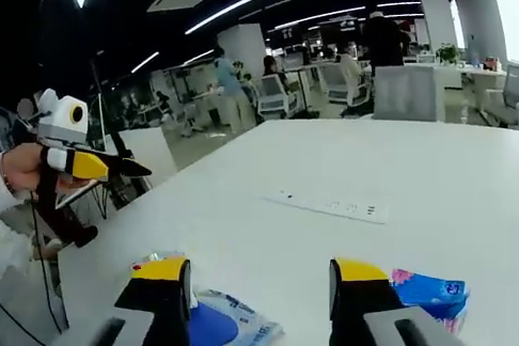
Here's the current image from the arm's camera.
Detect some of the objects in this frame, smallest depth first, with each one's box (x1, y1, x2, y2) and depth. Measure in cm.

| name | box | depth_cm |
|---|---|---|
| white power strip | [264, 190, 388, 224] | 42.0 |
| gray office chair | [373, 65, 445, 122] | 116.0 |
| gray office chair | [323, 63, 371, 107] | 270.1 |
| gray office chair | [253, 74, 299, 120] | 312.0 |
| gray office chair | [176, 101, 203, 138] | 493.9 |

